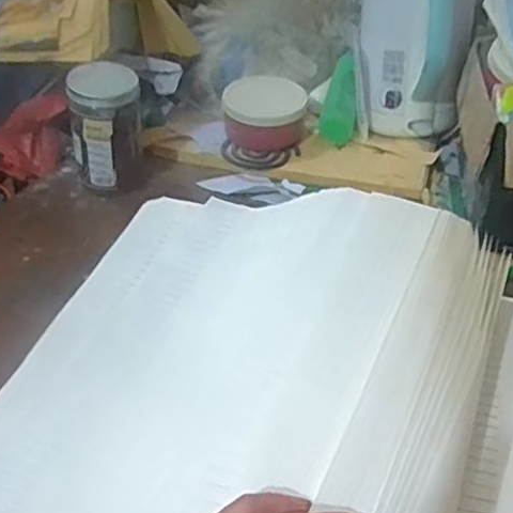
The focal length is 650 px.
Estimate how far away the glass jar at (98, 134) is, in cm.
79.2
